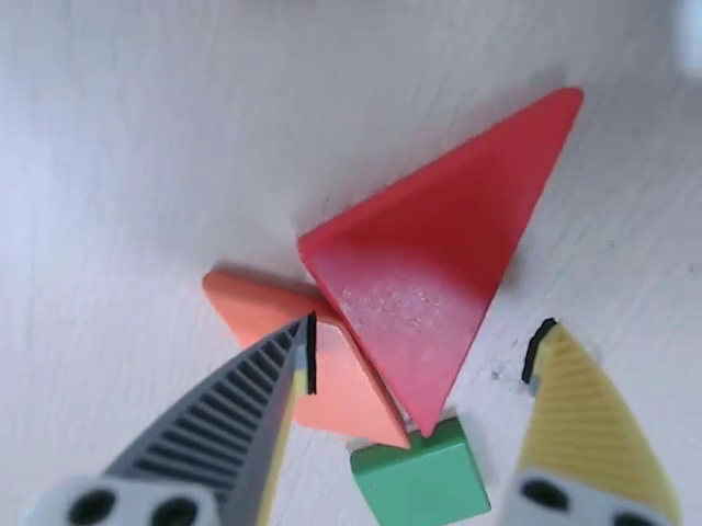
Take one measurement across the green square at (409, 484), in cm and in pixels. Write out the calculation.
Physical size ≈ 3.6 cm
Edge pixels: (365, 499), (476, 462)
Size in pixels = sqrt((476 - 365)^2 + (499 - 462)^2) = 117 px
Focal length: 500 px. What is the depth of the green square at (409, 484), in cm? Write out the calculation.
Depth = focal length * physical size / size in pixels = 500 * 3.6 / 117 = 15.4 cm
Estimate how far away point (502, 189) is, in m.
0.11
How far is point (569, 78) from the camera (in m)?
0.10
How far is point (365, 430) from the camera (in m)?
0.14
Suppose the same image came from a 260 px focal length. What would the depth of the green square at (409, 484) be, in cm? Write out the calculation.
Depth = focal length * physical size / size in pixels = 260 * 3.6 / 117 = 8.0 cm
